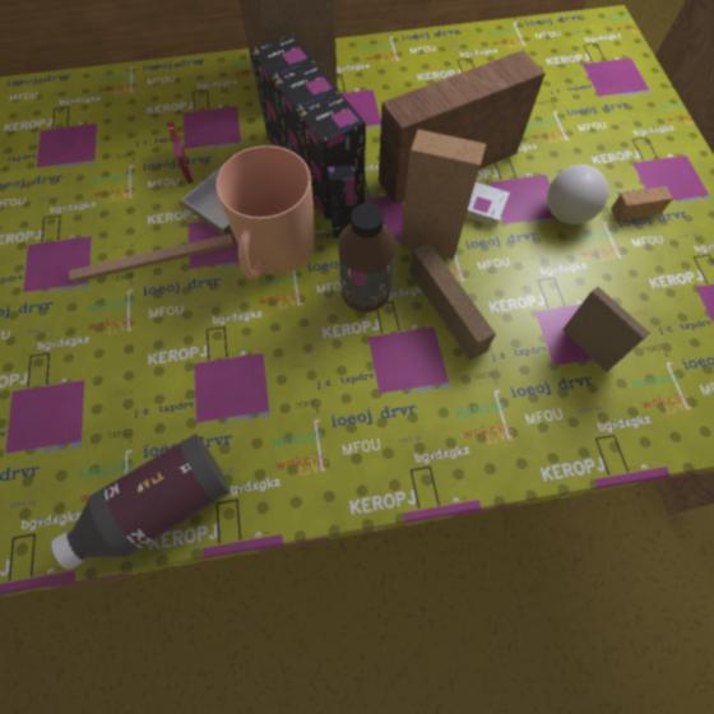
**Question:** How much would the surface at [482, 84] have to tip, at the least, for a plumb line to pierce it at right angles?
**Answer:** 0°

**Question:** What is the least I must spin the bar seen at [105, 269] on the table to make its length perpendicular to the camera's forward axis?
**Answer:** 16°

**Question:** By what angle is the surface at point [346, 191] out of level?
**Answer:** 90°

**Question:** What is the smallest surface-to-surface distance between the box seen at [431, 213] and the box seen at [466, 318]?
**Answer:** 0.016 meters

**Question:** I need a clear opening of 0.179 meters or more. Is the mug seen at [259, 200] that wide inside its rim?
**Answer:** no

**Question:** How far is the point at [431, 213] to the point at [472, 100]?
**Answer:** 0.131 meters

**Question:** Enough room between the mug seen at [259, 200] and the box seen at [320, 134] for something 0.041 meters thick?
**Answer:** no

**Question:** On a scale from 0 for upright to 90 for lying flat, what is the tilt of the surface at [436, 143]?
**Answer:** 90°

